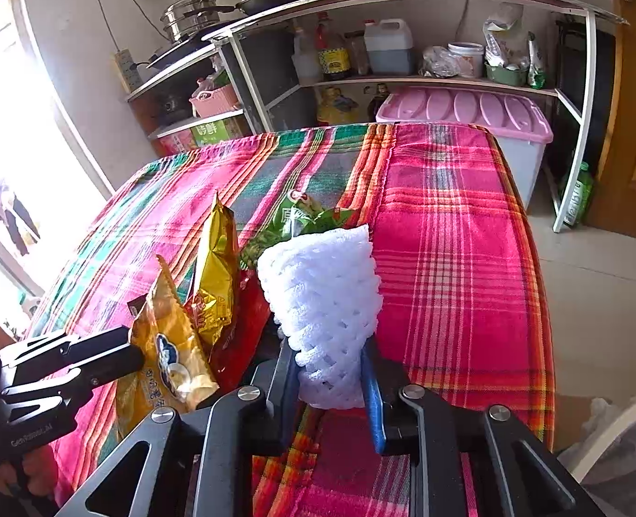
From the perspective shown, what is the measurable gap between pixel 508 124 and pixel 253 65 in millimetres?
809

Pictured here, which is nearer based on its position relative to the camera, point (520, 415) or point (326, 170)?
point (520, 415)

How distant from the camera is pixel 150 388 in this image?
132 mm

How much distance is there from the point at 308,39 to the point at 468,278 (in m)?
1.079

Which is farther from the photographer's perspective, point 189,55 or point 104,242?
point 189,55

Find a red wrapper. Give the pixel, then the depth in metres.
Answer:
(241, 321), 0.162 metres

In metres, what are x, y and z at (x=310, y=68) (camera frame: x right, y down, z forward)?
(-0.033, -0.728, 0.923)

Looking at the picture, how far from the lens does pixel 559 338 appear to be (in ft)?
1.658

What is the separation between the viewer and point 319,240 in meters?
0.115

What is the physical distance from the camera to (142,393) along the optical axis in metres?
0.131

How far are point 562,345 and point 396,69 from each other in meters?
0.996

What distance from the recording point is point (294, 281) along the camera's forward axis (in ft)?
0.340

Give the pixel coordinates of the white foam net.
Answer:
[324, 299]

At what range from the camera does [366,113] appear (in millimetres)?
1059

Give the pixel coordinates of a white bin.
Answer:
(631, 447)

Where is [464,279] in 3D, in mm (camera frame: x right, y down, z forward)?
(82, 11, 146)

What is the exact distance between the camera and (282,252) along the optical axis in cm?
11.2

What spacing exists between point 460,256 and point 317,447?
0.130m

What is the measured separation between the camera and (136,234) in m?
0.294

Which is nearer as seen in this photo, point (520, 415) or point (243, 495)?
point (243, 495)
